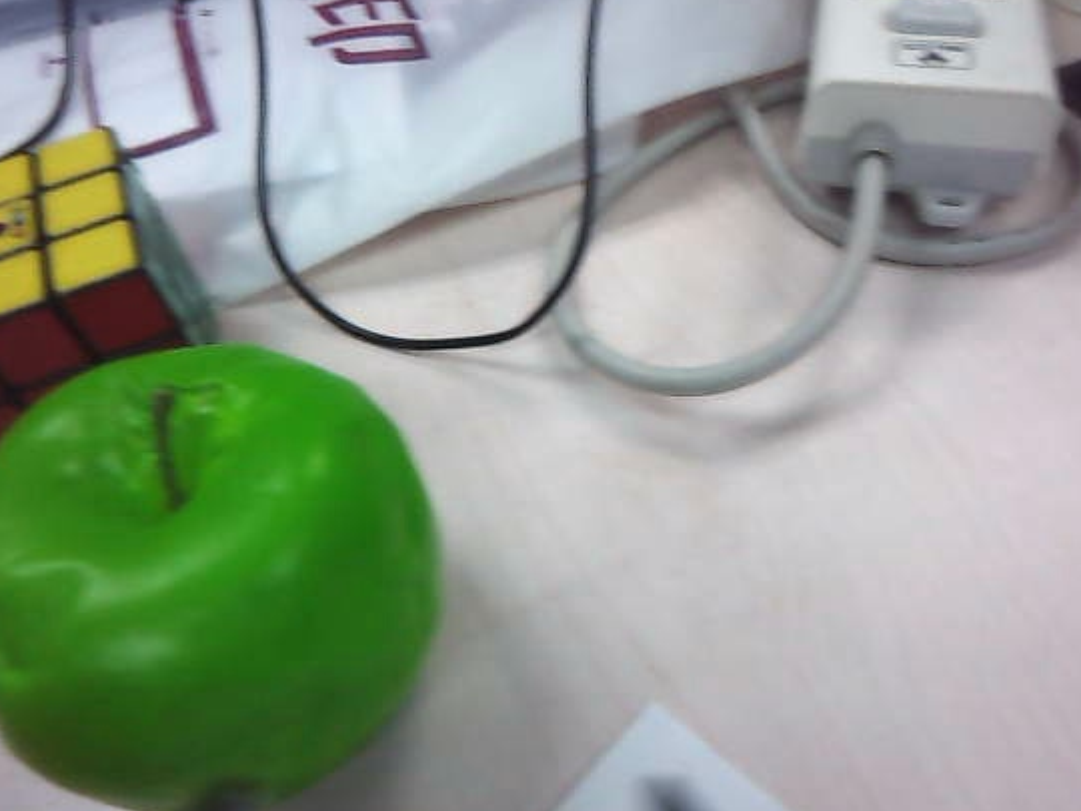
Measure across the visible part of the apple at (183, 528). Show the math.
Real size ≈ 7.4 cm
Endpoints: (152, 352), (229, 788)
Size in pixels = √((229 - 152)² + (788 - 352)²) = 443 px
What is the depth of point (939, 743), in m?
0.169
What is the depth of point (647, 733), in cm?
17.6
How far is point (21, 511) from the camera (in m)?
0.138
